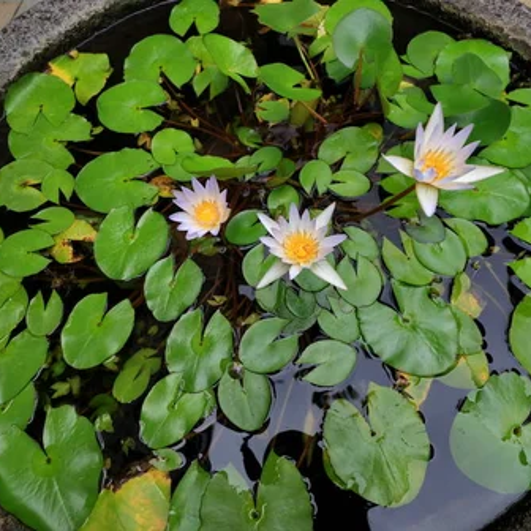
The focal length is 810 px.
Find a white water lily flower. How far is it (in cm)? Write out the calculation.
Position in the image: (441, 161)
Opposite edges: (416, 193), (473, 125)
Span in the image = sqrt((473 - 416)^2 + (193 - 125)^2) = 89 px
True span ≈ 8.4 cm
Depth = focal length * true span / span in the image = 810 * 8.4 / 89 = 76.4 cm
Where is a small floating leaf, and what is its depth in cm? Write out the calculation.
Position in the image: (378, 448)
Opposite edges: (343, 399), (408, 501)
Span in the image = sqrt((408 - 343)^2 + (501 - 399)^2) = 121 px
True span ≈ 11.1 cm
Depth = focal length * true span / span in the image = 810 * 11.1 / 121 = 74.3 cm
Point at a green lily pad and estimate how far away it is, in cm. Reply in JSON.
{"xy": [511, 438], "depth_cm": 74.7}
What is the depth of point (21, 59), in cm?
100.1
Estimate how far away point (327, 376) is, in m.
0.790
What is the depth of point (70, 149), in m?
0.962
